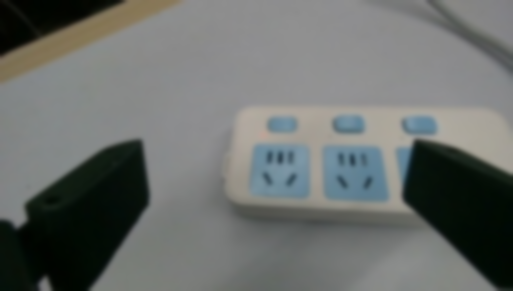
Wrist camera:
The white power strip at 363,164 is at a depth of 5.9 inches.
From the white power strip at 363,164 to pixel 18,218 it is 9.5 inches.
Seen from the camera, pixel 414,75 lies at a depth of 8.5 inches.
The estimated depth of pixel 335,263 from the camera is 6.0 inches.
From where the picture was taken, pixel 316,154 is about 6.2 inches away.
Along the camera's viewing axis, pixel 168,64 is 10.1 inches out.
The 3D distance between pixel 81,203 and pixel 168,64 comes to 8.7 inches.
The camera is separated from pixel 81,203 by 2.4 inches.
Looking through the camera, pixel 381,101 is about 8.2 inches away.
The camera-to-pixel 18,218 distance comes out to 7.5 inches.
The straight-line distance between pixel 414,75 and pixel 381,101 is 1.6 inches.
